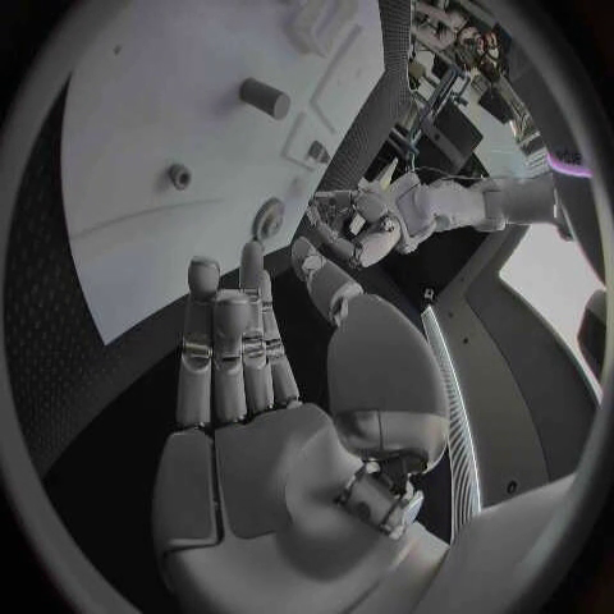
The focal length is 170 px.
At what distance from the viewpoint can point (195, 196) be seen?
0.12m

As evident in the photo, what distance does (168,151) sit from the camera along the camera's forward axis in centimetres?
7.4

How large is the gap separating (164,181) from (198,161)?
0.03 metres

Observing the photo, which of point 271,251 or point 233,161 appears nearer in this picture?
point 233,161

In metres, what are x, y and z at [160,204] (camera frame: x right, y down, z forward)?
(-0.105, -0.061, 0.094)

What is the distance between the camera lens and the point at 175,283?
165mm

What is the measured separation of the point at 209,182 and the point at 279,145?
0.09 m

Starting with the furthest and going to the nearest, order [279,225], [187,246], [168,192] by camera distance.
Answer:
[279,225] > [187,246] > [168,192]

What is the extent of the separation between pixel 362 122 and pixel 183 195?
0.39m

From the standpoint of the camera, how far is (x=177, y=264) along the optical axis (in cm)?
15.1

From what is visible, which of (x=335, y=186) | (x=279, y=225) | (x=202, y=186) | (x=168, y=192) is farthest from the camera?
(x=335, y=186)

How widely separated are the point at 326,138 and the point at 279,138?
12.0 cm

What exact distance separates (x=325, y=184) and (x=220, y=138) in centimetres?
31.8

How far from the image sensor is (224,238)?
0.650 feet

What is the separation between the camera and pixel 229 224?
19.0 cm

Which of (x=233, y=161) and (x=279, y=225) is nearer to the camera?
(x=233, y=161)

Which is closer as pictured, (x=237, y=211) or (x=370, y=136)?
(x=237, y=211)

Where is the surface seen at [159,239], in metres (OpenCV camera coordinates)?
(-0.122, -0.046, 0.114)

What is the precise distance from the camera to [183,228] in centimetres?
13.2

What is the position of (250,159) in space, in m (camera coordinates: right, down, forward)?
(-0.053, -0.121, 0.149)

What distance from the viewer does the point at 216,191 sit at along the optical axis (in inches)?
5.52

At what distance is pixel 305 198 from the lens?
32.4 centimetres

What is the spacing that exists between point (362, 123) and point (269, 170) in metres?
0.28
